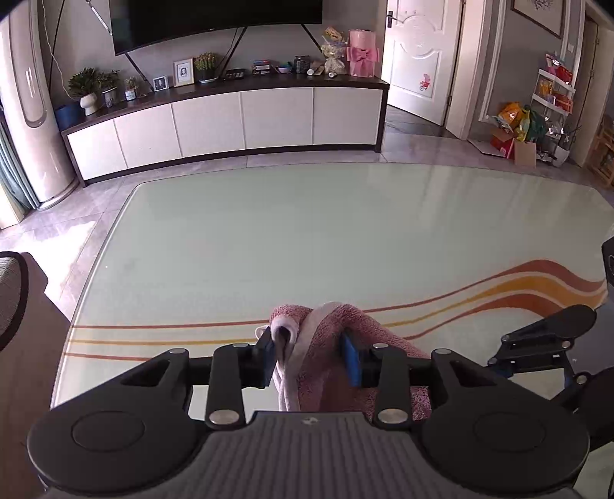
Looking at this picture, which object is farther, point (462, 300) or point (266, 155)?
point (266, 155)

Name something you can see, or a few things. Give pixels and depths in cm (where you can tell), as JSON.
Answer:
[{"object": "glass table", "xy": [307, 238]}, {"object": "white TV cabinet", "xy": [230, 123], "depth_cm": 133.2}]

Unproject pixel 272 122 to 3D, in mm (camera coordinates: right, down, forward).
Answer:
(-193, -749, 1364)

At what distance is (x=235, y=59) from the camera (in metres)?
1.32

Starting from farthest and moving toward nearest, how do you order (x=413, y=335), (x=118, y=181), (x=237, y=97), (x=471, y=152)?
1. (x=471, y=152)
2. (x=118, y=181)
3. (x=237, y=97)
4. (x=413, y=335)

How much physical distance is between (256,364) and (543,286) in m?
0.41

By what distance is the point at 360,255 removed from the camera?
347mm

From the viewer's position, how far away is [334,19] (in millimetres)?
1184

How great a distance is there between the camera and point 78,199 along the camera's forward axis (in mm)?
1315

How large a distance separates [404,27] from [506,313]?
2.61 meters

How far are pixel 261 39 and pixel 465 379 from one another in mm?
1798

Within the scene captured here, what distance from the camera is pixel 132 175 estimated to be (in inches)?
56.72

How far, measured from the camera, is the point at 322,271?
0.33 metres

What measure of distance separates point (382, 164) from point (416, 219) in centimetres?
16.9

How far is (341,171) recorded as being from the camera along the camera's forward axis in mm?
483

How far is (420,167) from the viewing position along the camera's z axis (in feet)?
1.67

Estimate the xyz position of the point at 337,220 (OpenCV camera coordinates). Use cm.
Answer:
(3.9, -6.3, 39.0)

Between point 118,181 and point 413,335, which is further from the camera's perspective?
point 118,181
